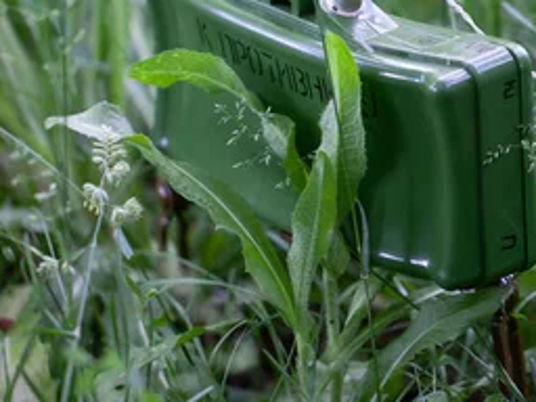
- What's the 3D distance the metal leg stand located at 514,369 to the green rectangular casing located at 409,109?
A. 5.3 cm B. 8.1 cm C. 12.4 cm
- C
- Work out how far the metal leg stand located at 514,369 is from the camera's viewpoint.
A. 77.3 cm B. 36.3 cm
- A
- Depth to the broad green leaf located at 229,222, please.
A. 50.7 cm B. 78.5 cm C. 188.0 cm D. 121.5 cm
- B
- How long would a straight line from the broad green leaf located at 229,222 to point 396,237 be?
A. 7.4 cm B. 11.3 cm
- A
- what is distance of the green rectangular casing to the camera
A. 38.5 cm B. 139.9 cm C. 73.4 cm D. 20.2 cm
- C
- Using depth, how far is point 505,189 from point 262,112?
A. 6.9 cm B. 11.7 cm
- B
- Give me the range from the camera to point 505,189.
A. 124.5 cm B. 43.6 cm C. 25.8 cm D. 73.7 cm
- D
